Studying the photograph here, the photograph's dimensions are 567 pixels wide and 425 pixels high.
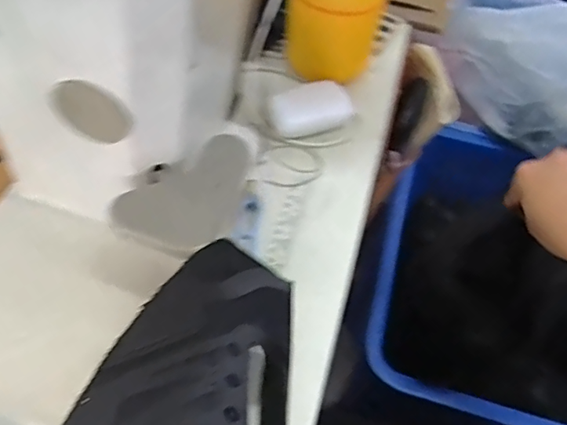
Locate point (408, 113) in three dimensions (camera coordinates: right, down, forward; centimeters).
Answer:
(14.4, -11.4, 58.9)

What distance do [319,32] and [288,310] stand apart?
11.38 inches

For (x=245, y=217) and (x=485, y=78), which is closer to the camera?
(x=245, y=217)

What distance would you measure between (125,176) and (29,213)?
11.6 cm

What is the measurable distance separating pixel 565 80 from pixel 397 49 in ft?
0.751

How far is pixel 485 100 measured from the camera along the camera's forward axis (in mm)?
746

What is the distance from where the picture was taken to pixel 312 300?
15.94 inches

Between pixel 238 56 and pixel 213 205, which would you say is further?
pixel 238 56

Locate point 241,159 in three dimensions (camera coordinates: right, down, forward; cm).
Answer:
(-3.1, -3.9, 37.7)

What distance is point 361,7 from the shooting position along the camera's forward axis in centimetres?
47.0

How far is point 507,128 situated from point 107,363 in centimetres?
65.1

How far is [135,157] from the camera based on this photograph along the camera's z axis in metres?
0.333

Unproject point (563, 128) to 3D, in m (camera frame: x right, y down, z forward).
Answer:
(0.364, -0.110, 0.665)

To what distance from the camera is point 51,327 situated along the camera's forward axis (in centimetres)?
36.4

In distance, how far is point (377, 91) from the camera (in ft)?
1.807

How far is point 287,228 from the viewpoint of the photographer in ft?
1.460

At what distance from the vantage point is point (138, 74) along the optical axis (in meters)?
0.277

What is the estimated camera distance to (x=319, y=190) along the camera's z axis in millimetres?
469

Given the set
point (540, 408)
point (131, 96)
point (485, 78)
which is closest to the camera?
point (131, 96)

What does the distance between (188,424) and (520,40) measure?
2.091ft

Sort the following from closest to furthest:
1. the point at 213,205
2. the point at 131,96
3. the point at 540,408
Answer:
the point at 131,96, the point at 213,205, the point at 540,408

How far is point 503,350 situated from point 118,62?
0.457 meters

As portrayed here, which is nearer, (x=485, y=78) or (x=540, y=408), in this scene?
(x=540, y=408)
